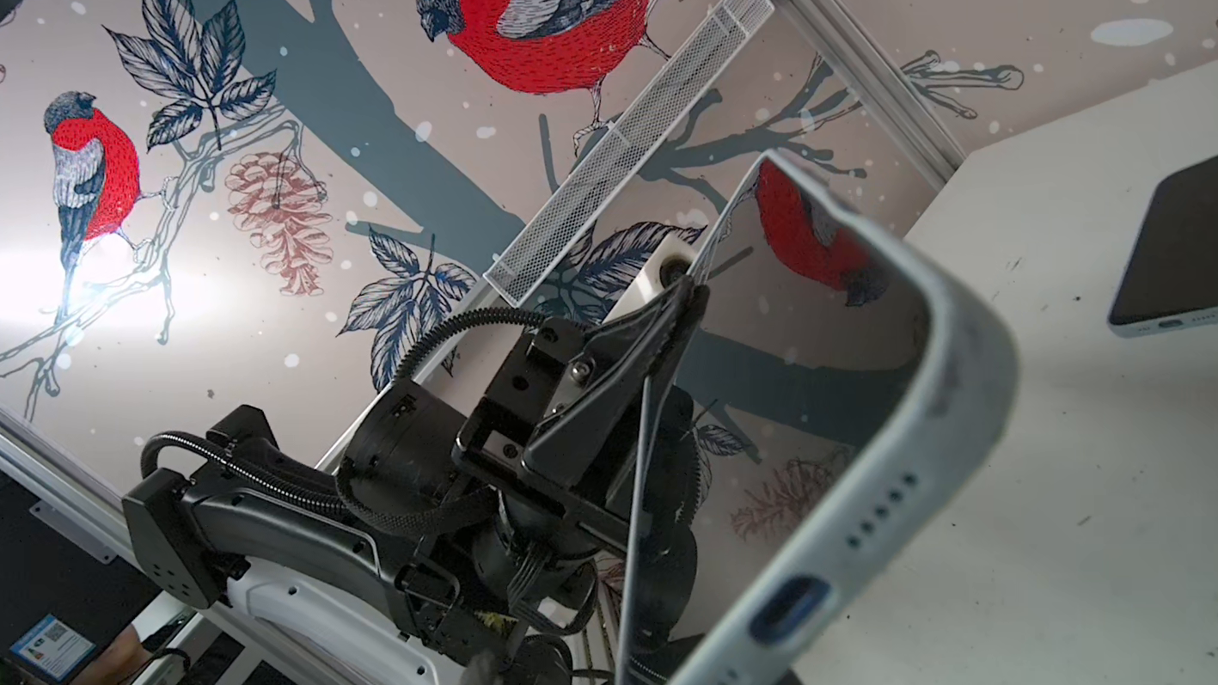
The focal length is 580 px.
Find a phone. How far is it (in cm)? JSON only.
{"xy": [787, 492], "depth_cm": 7.2}
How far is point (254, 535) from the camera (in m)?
0.355
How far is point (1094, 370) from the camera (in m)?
0.380
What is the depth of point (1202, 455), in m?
0.293
